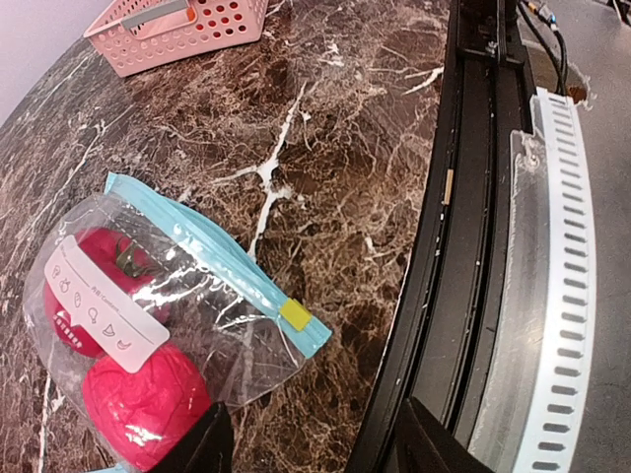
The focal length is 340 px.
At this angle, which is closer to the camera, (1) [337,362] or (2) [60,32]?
(1) [337,362]

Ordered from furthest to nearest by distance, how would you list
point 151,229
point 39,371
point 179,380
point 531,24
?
point 531,24, point 39,371, point 151,229, point 179,380

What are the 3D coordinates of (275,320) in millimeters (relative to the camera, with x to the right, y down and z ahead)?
(-15, 39, 154)

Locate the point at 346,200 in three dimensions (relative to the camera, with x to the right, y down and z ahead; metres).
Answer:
(0.026, -0.024, 0.218)

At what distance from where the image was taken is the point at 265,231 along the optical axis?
0.22 metres

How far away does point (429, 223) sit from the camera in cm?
20.1

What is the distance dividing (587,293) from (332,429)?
173 millimetres

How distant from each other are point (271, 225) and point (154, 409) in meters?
0.13

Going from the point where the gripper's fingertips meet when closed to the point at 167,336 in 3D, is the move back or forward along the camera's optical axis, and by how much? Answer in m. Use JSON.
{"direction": "forward", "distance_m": 0.047}

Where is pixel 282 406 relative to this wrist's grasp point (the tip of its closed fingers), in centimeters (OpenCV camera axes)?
(-1.6, 3.7, 7.5)

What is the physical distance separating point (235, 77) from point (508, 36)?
11.42 inches

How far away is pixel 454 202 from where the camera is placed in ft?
0.67

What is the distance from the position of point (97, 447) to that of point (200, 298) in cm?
14.6

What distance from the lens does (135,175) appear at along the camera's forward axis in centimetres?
26.6

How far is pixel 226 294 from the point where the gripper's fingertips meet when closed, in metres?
0.08

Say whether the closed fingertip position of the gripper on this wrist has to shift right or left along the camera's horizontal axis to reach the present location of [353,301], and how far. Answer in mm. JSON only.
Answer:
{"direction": "right", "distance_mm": 24}

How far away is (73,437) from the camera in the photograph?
171 millimetres

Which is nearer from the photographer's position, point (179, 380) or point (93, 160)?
point (179, 380)

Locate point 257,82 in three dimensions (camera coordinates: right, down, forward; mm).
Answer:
(-46, -146, 293)

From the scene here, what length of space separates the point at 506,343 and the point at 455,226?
0.08 metres

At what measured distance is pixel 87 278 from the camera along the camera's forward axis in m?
0.14

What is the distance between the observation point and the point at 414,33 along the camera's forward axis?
0.30 metres

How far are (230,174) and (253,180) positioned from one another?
0.069 ft

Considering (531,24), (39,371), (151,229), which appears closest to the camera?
(151,229)

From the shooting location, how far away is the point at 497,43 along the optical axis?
255 millimetres

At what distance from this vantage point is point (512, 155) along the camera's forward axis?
0.685 ft

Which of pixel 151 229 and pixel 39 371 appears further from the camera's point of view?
pixel 39 371
